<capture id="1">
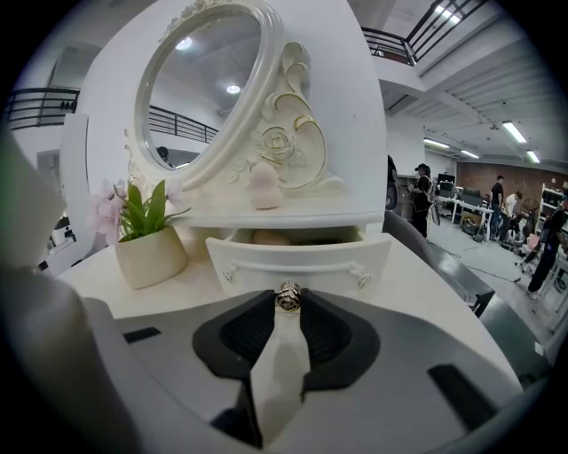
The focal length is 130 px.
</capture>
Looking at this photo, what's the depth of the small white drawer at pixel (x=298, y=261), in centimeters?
~11 cm
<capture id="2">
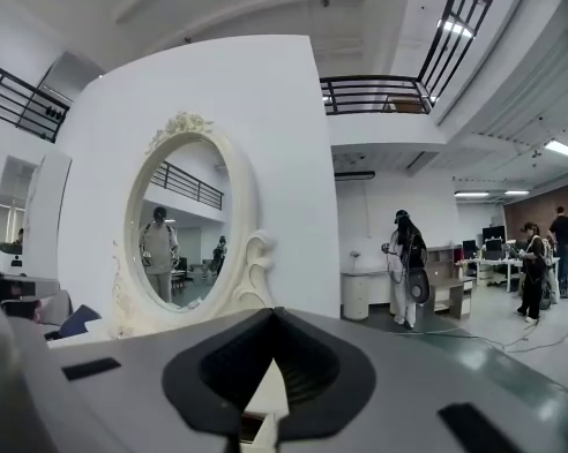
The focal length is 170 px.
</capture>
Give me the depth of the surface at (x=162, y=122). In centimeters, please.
~56 cm
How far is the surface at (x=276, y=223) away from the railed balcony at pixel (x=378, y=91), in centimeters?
~310 cm
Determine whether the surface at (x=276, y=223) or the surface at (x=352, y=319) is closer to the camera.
the surface at (x=276, y=223)
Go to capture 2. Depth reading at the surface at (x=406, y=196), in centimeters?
~301 cm
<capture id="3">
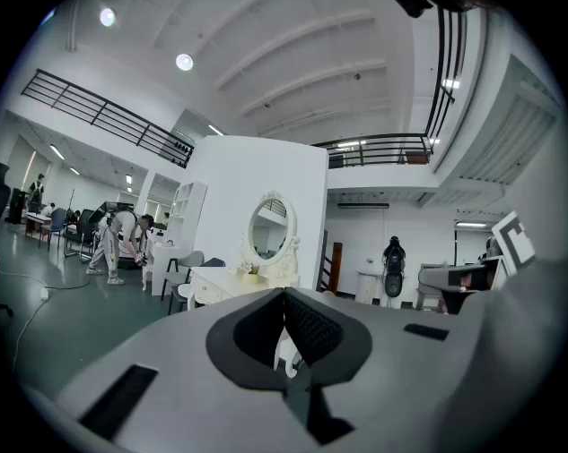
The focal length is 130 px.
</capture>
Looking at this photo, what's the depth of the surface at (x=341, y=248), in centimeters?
~234 cm
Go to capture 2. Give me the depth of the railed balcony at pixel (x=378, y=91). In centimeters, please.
~216 cm
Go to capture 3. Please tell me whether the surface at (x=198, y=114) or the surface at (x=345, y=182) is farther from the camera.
the surface at (x=198, y=114)
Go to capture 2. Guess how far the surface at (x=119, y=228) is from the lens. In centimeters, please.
~50 cm
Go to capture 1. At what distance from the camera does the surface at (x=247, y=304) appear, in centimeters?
~8 cm
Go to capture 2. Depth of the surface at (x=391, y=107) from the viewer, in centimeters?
~212 cm
